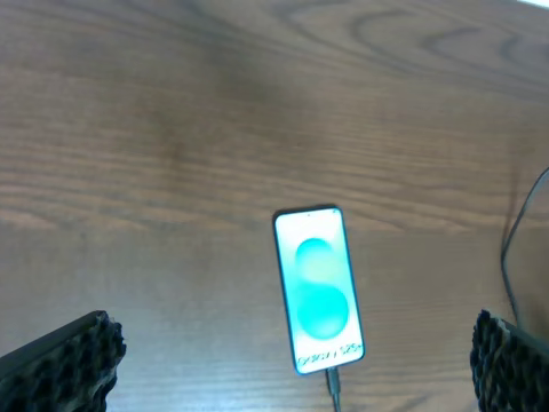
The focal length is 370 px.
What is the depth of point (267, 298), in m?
0.363
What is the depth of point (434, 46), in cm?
48.8
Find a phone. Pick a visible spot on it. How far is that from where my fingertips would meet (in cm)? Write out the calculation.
Where the fingertips would meet: pixel (296, 338), depth ≈ 9.5 cm
Phone: pixel (318, 286), depth ≈ 37.3 cm
Forward = object depth − fingertip depth = 37.3 − 9.5 = 27.8 cm
Right of the fingertips ≈ 1.9 cm
Down from the fingertips ≈ 4.7 cm
Total distance = √(forward² + right² + down²) = √(27.8² + 1.9² + 4.7²) = 28.3 cm
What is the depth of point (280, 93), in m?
0.405
